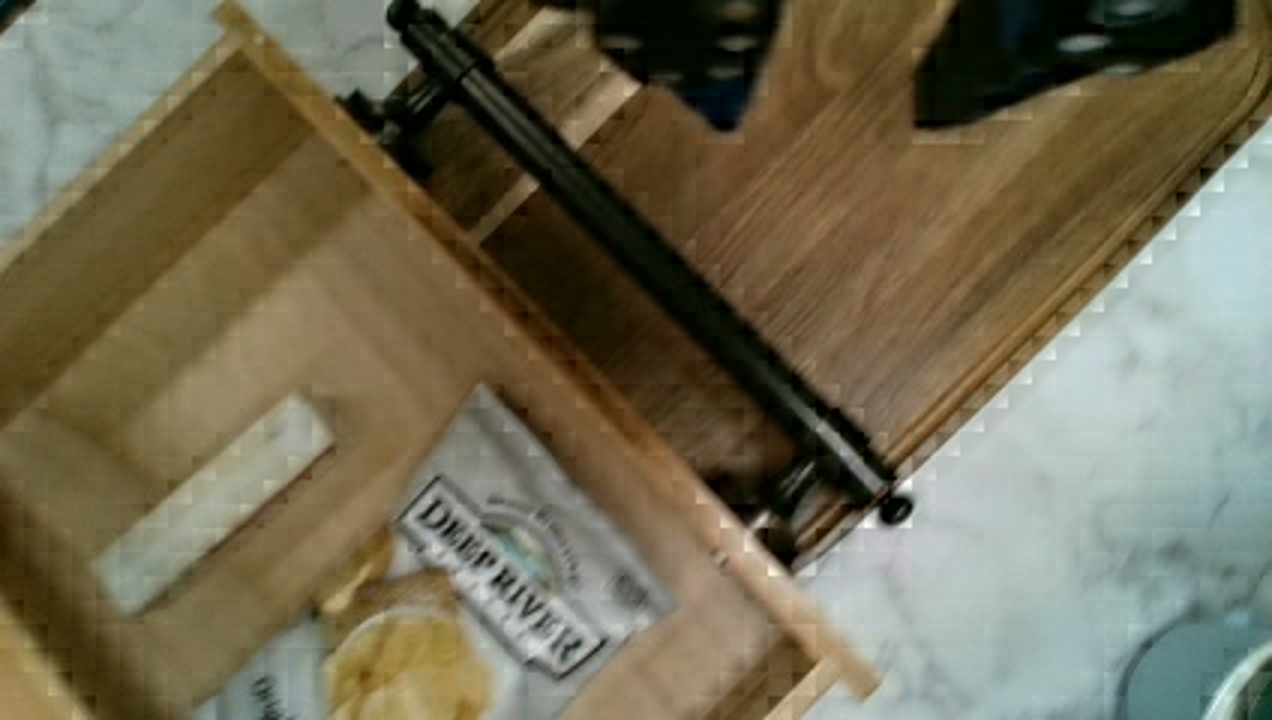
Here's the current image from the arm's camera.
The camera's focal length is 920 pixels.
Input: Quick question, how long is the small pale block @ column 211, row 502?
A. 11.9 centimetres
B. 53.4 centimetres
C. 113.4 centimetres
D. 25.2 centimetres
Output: A
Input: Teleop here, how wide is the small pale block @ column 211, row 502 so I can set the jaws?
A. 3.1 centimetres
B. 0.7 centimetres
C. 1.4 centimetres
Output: A
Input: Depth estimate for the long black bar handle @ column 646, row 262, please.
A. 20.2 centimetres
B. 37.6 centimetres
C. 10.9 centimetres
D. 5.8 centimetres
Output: B
